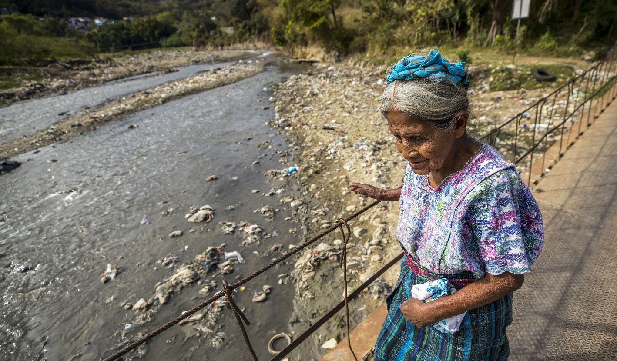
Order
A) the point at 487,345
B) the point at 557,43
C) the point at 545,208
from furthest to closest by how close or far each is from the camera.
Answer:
1. the point at 557,43
2. the point at 545,208
3. the point at 487,345

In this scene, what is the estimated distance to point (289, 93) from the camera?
11.6 m

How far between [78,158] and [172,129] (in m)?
2.55

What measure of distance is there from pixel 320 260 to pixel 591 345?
2453mm

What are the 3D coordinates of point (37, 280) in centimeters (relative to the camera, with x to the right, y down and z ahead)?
(-385, 142, 422)

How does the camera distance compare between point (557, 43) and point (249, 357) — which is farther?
point (557, 43)

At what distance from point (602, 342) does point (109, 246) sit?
5.61 meters

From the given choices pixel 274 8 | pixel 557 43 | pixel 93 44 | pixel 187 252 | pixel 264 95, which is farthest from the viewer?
pixel 93 44

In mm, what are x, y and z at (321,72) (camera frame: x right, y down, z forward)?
(661, -5566, 15297)

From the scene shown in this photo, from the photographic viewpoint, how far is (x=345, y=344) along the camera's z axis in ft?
6.38

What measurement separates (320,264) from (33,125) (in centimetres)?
1362

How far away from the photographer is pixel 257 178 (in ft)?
19.5

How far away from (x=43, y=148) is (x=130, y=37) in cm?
5351

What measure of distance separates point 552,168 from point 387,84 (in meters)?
3.33

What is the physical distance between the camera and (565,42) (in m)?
9.21

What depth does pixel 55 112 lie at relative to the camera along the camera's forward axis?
13.0 meters

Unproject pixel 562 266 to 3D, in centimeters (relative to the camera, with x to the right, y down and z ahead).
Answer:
(179, 61, 210)

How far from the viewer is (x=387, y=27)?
45.5 ft

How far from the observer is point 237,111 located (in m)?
10.5

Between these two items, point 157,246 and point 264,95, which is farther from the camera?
point 264,95

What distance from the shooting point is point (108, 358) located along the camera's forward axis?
0.90 m

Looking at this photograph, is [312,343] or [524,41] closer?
[312,343]

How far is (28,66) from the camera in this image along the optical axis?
81.8 feet
